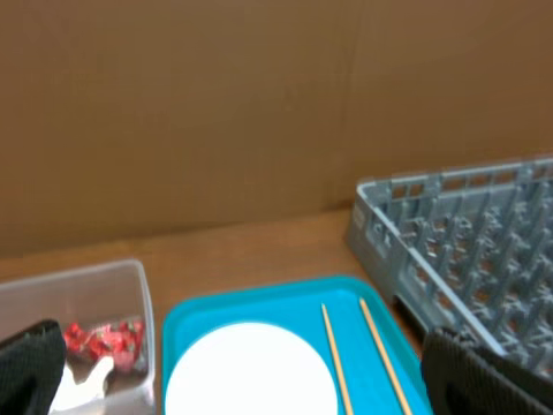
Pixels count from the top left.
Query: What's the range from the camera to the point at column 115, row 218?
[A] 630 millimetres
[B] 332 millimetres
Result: [A]
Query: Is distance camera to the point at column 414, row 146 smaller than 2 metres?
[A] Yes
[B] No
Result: [A]
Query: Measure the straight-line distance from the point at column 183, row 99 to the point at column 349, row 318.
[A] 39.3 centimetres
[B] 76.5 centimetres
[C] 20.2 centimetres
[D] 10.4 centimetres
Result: [A]
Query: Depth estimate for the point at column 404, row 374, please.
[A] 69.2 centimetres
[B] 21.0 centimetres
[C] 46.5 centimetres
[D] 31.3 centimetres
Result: [C]
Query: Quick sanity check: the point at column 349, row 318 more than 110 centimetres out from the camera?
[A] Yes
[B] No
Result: [B]
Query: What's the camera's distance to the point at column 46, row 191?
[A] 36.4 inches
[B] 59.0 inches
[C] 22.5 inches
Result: [C]
